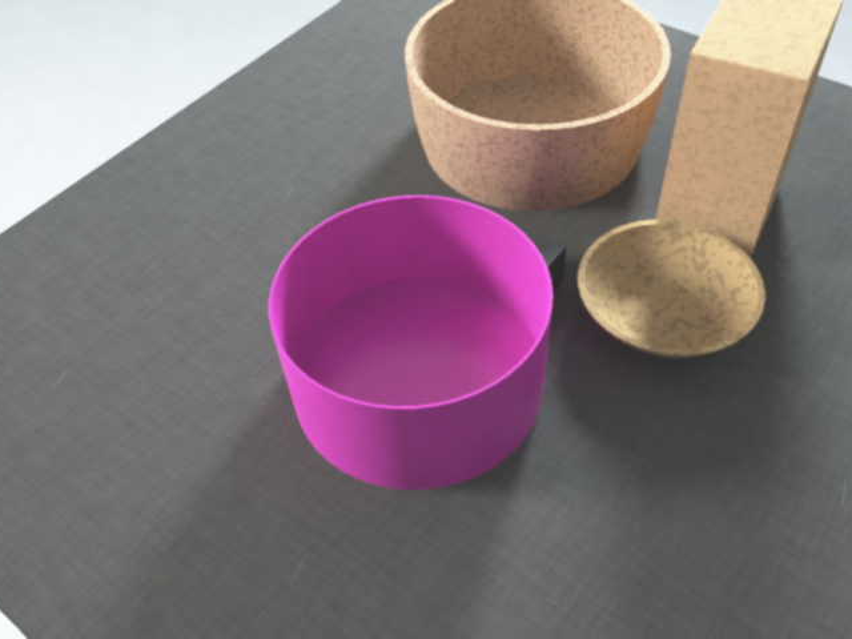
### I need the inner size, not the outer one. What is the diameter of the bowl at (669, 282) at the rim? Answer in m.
0.081

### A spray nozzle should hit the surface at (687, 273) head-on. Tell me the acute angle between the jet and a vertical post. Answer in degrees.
37

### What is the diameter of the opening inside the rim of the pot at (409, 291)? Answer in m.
0.118

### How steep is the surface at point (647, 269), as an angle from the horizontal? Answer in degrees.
37

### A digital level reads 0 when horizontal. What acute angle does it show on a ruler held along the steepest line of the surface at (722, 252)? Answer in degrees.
58

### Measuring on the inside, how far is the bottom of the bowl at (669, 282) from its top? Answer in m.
0.021

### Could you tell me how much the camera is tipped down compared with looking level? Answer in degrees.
50

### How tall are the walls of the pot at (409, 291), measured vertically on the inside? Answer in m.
0.055

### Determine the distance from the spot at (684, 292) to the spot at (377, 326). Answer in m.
0.157

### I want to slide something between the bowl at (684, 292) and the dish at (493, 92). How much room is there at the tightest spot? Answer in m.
0.040

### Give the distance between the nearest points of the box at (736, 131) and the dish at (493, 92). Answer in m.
0.021

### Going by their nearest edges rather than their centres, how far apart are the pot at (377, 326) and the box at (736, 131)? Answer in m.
0.094

